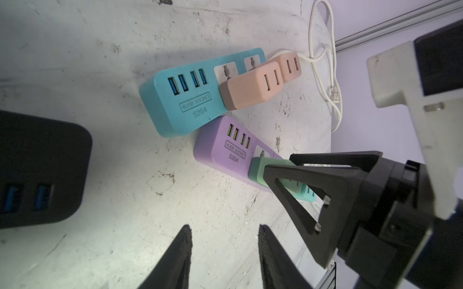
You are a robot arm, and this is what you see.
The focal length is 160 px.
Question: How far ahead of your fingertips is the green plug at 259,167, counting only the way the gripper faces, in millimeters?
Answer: 90

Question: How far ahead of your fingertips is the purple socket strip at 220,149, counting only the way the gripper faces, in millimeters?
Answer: 78

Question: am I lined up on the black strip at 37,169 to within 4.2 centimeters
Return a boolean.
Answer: false

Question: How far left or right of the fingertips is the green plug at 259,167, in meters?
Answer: 0.038 right

